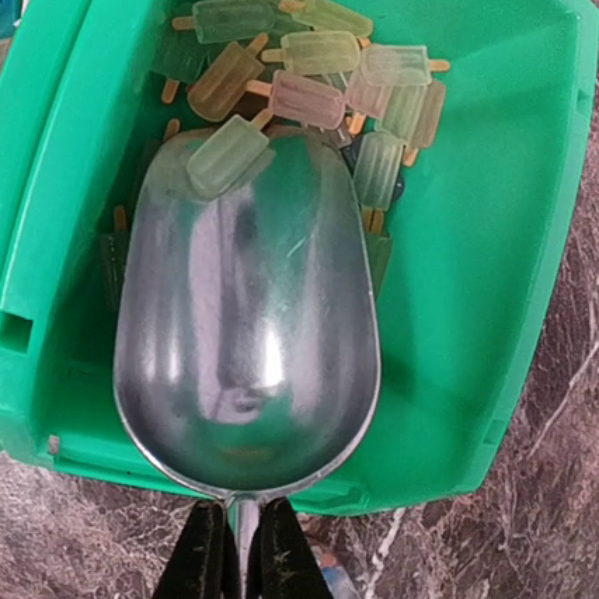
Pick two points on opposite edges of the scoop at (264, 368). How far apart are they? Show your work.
Physical size: about 5.6 cm
Edge pixels: (115, 376), (379, 362)
Apparent size = sqrt((379 - 115)^2 + (376 - 362)^2) = 264 px
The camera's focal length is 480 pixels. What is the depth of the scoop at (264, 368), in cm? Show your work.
Distance from the camera = focal length * physical size / apparent size = 480 * 5.6 / 264 = 10.2 cm
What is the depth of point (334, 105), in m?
0.149
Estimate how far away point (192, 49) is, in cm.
14.2
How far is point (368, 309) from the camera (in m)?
0.106
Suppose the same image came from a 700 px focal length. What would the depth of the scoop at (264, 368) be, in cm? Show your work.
Distance from the camera = focal length * physical size / apparent size = 700 * 5.6 / 264 = 14.8 cm
